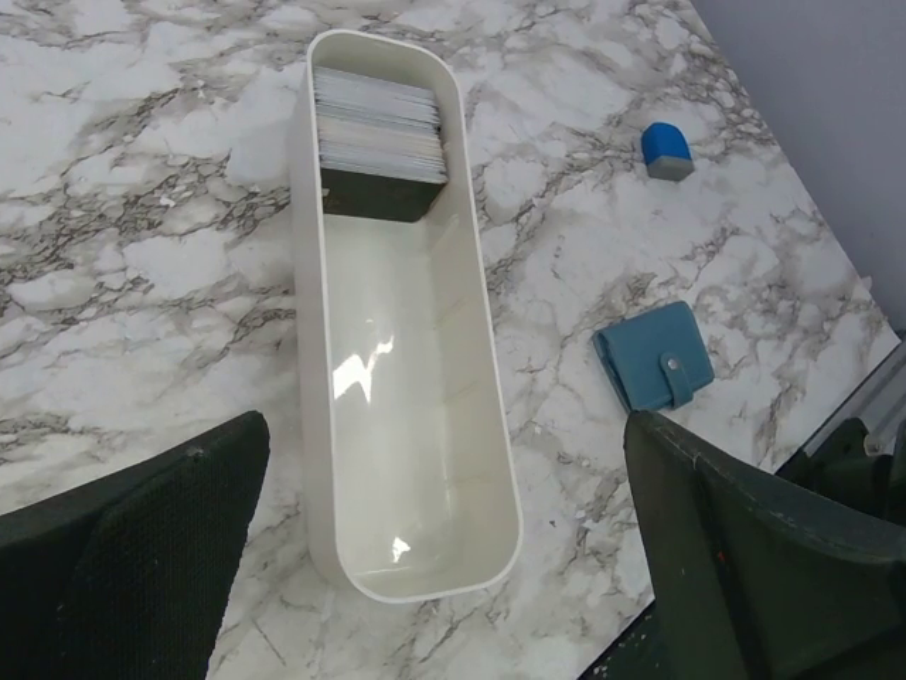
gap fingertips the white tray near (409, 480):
0.257 meters.
